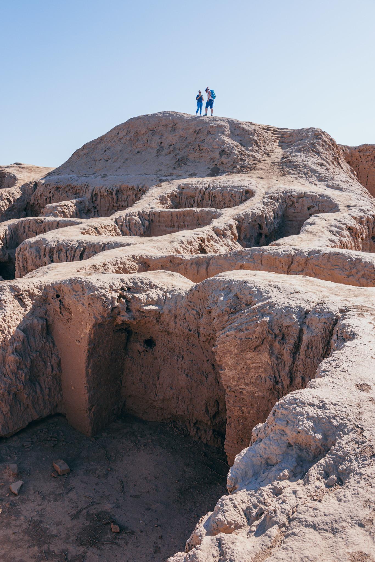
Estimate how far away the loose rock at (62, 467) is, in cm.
478.1
